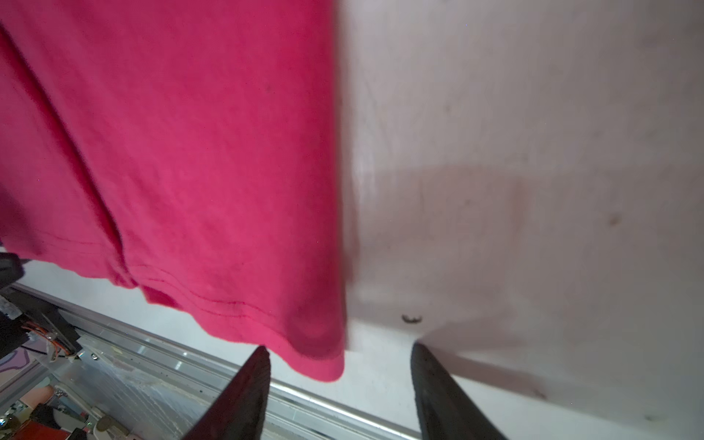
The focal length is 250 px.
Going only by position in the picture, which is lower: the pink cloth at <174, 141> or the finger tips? In the picture, the finger tips appear lower than the pink cloth at <174, 141>.
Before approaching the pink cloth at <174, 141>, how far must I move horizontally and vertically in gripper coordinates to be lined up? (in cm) It's 5 centimeters left and 7 centimeters up in the gripper's frame.
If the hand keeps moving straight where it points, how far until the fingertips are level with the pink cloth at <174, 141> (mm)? The pink cloth at <174, 141> is 15 millimeters ahead.
